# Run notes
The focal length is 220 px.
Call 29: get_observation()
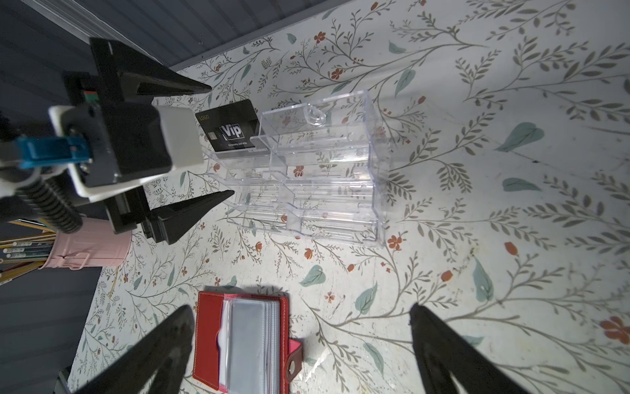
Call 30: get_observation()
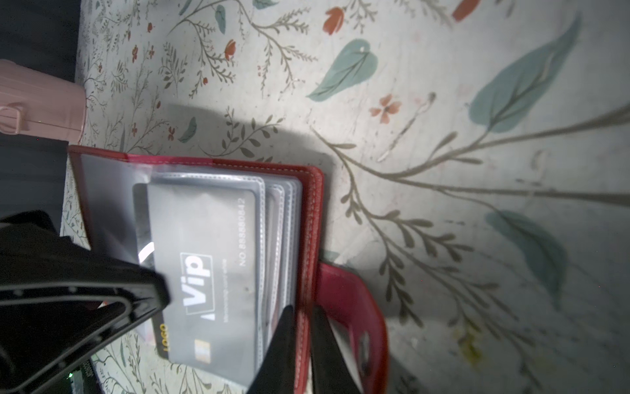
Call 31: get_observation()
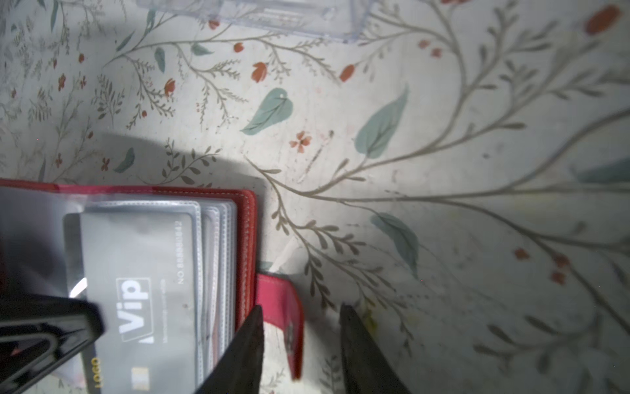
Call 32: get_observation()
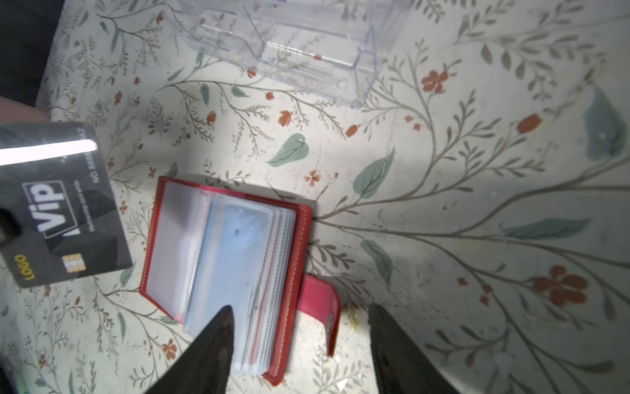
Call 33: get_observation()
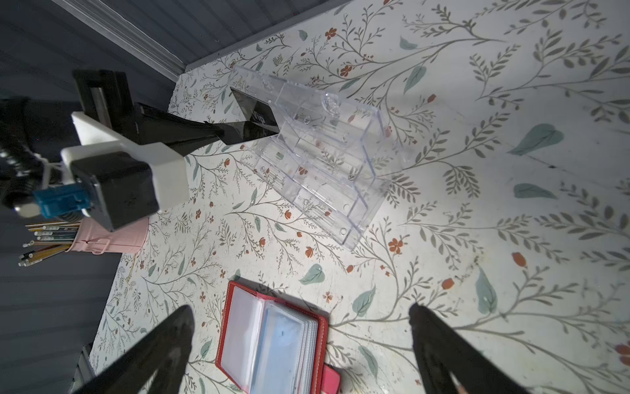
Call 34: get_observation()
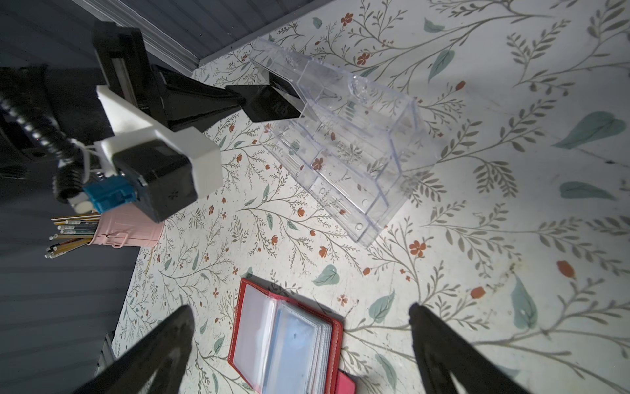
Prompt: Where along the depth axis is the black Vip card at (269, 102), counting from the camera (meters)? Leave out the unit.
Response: 0.216

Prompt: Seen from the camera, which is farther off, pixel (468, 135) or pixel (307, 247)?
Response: pixel (307, 247)

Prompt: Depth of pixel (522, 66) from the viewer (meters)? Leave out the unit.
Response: 0.177

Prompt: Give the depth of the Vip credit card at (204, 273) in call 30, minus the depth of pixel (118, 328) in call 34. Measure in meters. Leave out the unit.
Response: -0.460

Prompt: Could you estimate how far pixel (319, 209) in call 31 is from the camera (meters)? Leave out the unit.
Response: 0.108

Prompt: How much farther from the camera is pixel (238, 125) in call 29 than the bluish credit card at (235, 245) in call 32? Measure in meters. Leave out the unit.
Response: 0.069

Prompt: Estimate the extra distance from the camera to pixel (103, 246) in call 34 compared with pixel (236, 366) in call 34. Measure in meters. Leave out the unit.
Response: 0.268

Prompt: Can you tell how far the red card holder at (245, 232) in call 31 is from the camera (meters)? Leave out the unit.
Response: 0.108

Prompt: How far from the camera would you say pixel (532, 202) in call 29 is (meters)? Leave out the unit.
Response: 0.173

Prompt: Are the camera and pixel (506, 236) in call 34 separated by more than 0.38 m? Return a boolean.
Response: False

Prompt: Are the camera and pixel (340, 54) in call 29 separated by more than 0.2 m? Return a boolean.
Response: True

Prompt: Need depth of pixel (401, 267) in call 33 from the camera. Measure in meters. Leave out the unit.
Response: 0.205

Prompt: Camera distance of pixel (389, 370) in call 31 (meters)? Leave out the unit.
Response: 0.065

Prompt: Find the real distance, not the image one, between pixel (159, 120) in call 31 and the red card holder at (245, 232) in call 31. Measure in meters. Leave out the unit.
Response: 0.115

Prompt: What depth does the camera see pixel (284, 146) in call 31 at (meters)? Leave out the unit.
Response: 0.118

